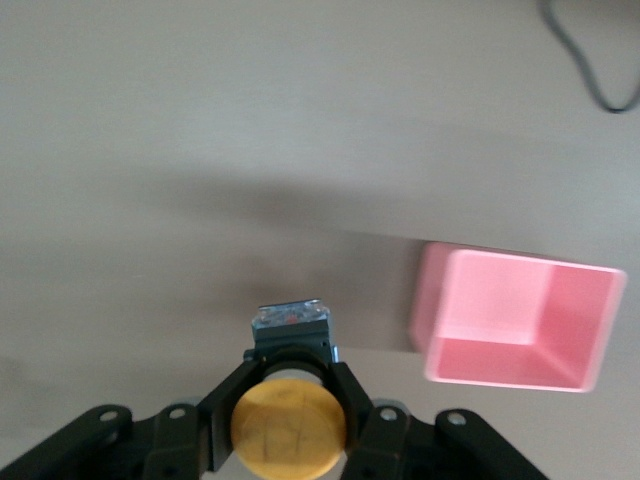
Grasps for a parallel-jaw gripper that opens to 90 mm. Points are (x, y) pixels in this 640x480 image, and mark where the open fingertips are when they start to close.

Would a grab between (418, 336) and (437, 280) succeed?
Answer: No

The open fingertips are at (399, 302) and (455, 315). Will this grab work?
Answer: Yes

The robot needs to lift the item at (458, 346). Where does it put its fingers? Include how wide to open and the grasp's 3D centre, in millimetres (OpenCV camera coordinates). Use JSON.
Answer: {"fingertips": [[484, 336], [487, 392]], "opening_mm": 55, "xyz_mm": [147, 111, 346]}

